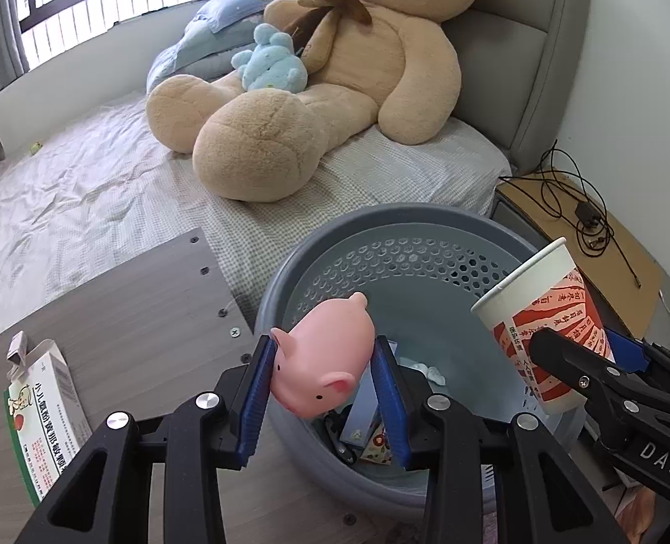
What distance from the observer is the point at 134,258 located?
267 millimetres

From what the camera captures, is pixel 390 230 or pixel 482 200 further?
pixel 482 200

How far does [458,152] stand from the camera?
630 millimetres

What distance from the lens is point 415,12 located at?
0.517 m

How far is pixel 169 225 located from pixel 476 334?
0.483 m

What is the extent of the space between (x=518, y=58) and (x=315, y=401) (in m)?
0.848

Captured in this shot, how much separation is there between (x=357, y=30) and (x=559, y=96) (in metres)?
0.562

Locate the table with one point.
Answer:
(133, 312)

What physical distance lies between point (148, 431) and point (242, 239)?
0.387 m

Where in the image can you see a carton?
(46,412)

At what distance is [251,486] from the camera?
0.151m

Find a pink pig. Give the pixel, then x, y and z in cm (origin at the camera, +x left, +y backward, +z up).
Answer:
(321, 357), at (0.5, -10.2, -2.9)

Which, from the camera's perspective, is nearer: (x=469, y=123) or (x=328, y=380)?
(x=328, y=380)

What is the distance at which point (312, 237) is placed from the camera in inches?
9.73

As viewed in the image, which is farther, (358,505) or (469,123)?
(469,123)

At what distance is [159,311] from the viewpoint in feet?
0.756

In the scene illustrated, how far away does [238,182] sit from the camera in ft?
1.251

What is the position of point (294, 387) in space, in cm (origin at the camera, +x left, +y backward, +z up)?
(1.4, -9.8, -3.9)

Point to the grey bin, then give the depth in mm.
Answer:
[323, 253], 260 mm

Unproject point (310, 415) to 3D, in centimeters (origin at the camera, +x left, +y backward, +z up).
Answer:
(0.9, -10.3, -5.2)

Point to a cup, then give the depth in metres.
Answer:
(542,321), 0.122 metres

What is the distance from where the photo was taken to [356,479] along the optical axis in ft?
0.435
